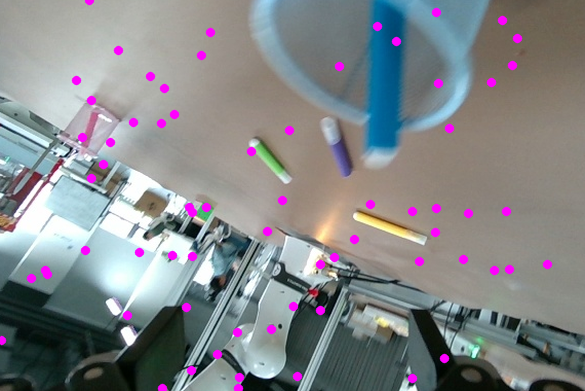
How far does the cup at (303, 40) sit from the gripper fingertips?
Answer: Approx. 0.13 metres
